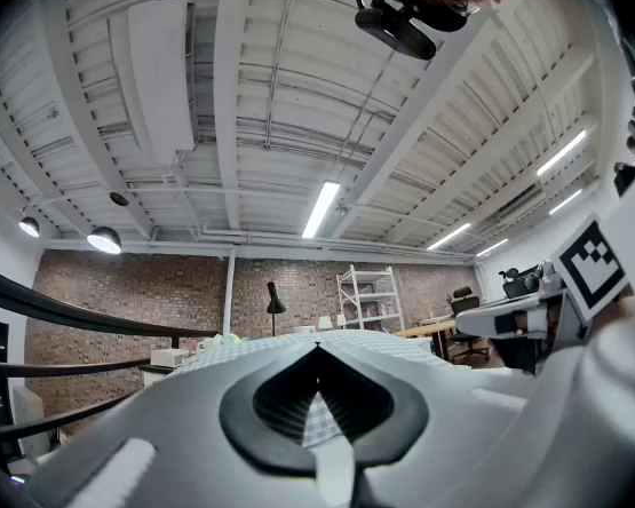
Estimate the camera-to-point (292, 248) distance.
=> About 3.61m.
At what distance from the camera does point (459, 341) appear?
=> About 2.18m.
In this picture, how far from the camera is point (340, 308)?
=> About 3.37m.
